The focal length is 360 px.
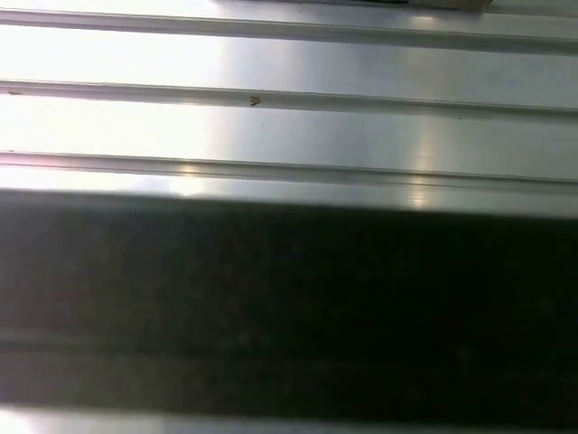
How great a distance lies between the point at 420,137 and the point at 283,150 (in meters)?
0.077

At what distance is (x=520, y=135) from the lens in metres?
0.200

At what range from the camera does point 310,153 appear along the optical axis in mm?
199

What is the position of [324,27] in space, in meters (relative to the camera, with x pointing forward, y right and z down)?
(0.201, 0.021, -0.109)

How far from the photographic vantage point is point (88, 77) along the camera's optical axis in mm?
198

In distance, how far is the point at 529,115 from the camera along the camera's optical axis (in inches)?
7.95

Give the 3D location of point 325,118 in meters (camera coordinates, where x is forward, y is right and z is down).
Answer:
(0.201, 0.022, -0.057)

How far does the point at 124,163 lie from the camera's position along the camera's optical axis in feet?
0.649

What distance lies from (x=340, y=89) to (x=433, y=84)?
5.3cm

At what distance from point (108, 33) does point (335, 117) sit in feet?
0.446

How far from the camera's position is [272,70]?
20.1 cm

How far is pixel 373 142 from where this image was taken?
20.0cm

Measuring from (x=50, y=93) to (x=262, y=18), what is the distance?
0.415ft

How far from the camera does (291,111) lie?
0.201 metres

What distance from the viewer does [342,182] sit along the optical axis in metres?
0.201

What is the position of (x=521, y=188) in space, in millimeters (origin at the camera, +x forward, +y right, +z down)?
(198, 131, -18)

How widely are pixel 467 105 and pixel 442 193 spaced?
54 millimetres

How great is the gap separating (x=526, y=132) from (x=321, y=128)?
0.116 metres
